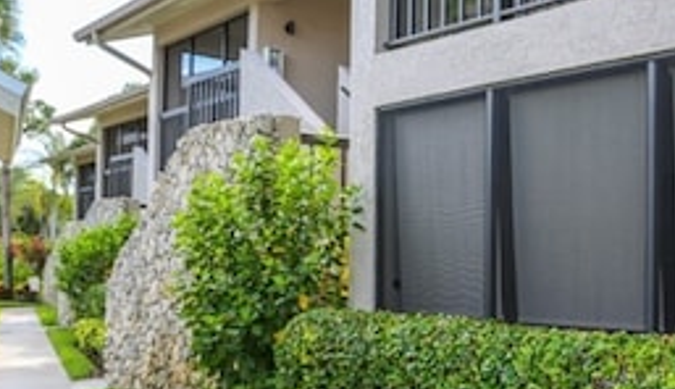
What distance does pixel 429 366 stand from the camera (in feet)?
15.6

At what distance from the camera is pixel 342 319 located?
231 inches

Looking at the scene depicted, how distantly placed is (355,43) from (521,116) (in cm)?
211

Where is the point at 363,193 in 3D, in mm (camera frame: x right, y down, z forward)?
(230, -8, 6933)

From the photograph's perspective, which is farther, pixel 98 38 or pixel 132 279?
pixel 98 38

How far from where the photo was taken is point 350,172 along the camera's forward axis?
722 cm

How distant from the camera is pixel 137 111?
2043 centimetres

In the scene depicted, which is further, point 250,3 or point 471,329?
point 250,3

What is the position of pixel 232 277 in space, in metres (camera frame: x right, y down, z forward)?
(-0.77, 0.64, 6.85)

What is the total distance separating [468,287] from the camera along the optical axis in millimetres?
5935

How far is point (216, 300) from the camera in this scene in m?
6.85

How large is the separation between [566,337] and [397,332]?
4.22 ft

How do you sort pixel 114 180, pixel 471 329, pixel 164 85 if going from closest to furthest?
pixel 471 329 < pixel 164 85 < pixel 114 180

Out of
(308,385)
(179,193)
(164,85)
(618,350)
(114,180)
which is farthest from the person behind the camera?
(114,180)

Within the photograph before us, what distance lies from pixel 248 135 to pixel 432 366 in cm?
456

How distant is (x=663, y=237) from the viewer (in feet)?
15.0

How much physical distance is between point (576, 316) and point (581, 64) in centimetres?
158

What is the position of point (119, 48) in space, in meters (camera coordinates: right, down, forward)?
(-3.85, -2.65, 16.71)

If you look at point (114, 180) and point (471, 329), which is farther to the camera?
point (114, 180)

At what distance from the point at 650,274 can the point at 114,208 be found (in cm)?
1389

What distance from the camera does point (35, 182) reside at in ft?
163

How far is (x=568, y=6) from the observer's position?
208 inches

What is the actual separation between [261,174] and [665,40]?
356 cm
